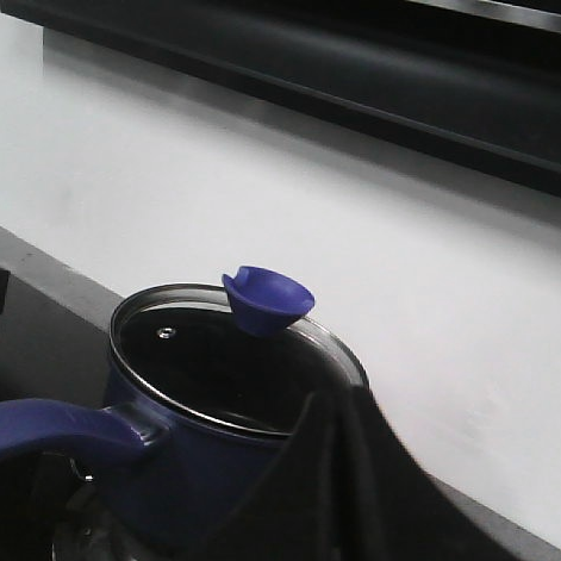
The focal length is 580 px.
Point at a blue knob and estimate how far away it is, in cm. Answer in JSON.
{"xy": [267, 298], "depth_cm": 39.1}
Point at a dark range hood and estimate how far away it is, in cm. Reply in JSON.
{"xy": [436, 95], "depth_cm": 52.9}
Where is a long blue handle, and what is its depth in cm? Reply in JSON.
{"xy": [44, 431], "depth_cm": 24.7}
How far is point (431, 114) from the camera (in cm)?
53.1
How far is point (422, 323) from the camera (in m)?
0.601
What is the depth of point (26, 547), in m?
0.357
